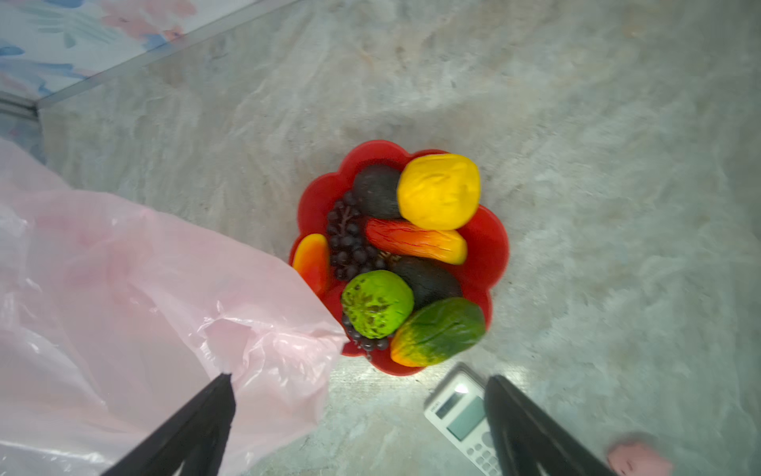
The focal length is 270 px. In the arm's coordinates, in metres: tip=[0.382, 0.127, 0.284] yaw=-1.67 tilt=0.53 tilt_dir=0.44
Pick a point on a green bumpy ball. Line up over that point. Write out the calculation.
Green bumpy ball: pixel (376, 298)
Spot straight below the gripper: (410, 286)
Gap right in the picture ≈ -0.029 m
Gap up in the picture ≈ -0.006 m
Picture right, in the arm's axes = (cos(yaw), sin(yaw)) = (cos(-1.67), sin(-1.67)) = (-0.099, -0.995)
Picture up, in the arm's axes = (-sin(yaw), cos(yaw)) = (0.995, -0.099)
Move = gap right · picture right + gap up · picture up = -0.029 · (-0.099, -0.995) + (-0.006) · (0.995, -0.099) = (-0.003, 0.029) m
Goal = tip + move = (0.382, 0.127) + (-0.003, 0.029) = (0.379, 0.156) m
Length of the move = √((-0.003)² + 0.029²) = 0.029 m
Lined up before moving (within 0.02 m)? 0.029 ≥ 0.02, so no
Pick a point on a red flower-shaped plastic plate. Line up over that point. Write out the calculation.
Red flower-shaped plastic plate: pixel (479, 273)
Spot straight below the gripper: (410, 286)
Gap right in the picture ≈ 0.072 m
Gap up in the picture ≈ 0.010 m
Picture right, in the arm's axes = (cos(yaw), sin(yaw)) = (cos(-1.67), sin(-1.67)) = (-0.099, -0.995)
Picture up, in the arm's axes = (-sin(yaw), cos(yaw)) = (0.995, -0.099)
Move = gap right · picture right + gap up · picture up = 0.072 · (-0.099, -0.995) + 0.010 · (0.995, -0.099) = (0.003, -0.073) m
Goal = tip + move = (0.382, 0.127) + (0.003, -0.073) = (0.385, 0.054) m
Length of the move = √(0.003² + (-0.073)²) = 0.073 m
Lined up before moving (within 0.02 m)? 0.073 ≥ 0.02, so no
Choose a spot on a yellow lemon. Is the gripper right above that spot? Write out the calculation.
Yellow lemon: pixel (440, 182)
Spot straight below the gripper: (410, 286)
Gap right in the picture ≈ 0.029 m
Gap up in the picture ≈ 0.094 m
Picture right, in the arm's axes = (cos(yaw), sin(yaw)) = (cos(-1.67), sin(-1.67)) = (-0.099, -0.995)
Picture up, in the arm's axes = (-sin(yaw), cos(yaw)) = (0.995, -0.099)
Move = gap right · picture right + gap up · picture up = 0.029 · (-0.099, -0.995) + 0.094 · (0.995, -0.099) = (0.091, -0.038) m
Goal = tip + move = (0.382, 0.127) + (0.091, -0.038) = (0.473, 0.089) m
Length of the move = √(0.091² + (-0.038)²) = 0.099 m
Lined up (within 0.02 m)? 0.099 ≥ 0.02, so no
